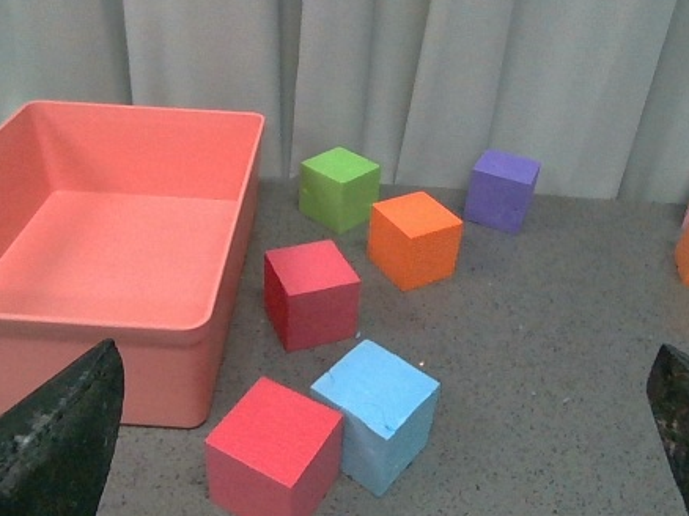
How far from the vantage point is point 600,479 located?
0.423 m

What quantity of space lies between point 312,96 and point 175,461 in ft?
1.372

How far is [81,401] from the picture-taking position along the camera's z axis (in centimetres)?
8.1

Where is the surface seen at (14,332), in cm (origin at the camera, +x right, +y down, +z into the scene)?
(-19.6, 4.4, 36.5)

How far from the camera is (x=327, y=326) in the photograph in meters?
0.502

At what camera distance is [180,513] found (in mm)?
377

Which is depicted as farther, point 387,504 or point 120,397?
point 387,504

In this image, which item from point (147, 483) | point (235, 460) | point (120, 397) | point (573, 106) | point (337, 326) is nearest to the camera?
point (120, 397)

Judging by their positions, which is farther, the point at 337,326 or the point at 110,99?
the point at 110,99

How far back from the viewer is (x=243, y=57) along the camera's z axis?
0.667 metres

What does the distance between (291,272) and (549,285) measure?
26.3 centimetres

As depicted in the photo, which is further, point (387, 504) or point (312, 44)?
point (312, 44)

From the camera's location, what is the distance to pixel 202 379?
1.324ft

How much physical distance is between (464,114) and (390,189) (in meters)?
0.119

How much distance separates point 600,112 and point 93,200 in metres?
0.556

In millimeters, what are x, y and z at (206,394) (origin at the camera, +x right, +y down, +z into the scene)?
(-94, 92, 424)

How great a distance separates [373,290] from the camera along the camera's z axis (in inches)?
22.69

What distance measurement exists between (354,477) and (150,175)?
41.1 centimetres

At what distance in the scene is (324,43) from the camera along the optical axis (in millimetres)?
645

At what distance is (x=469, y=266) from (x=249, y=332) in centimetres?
23.1

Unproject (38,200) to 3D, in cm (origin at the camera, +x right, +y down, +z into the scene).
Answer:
(-31.7, -5.9, 63.6)

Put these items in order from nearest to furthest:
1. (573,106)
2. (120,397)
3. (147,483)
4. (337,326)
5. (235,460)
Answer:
(120,397), (235,460), (147,483), (337,326), (573,106)

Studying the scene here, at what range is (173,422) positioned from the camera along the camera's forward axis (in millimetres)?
424
